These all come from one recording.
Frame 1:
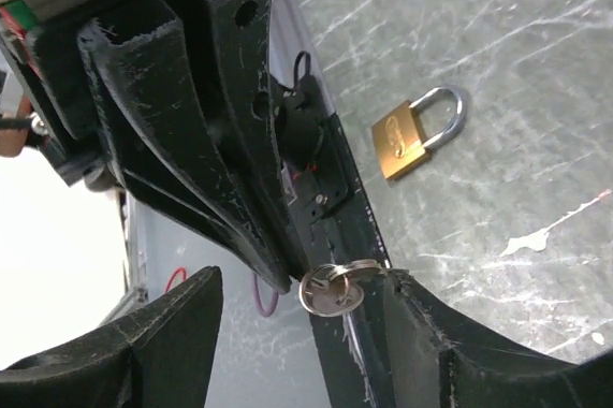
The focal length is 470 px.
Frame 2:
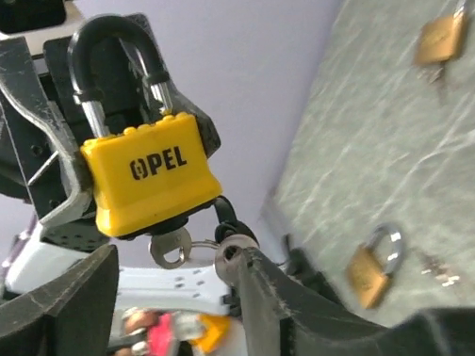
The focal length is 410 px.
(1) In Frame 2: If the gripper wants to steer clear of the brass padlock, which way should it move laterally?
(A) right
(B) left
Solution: (B)
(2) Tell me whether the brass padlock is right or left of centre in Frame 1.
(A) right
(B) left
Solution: (A)
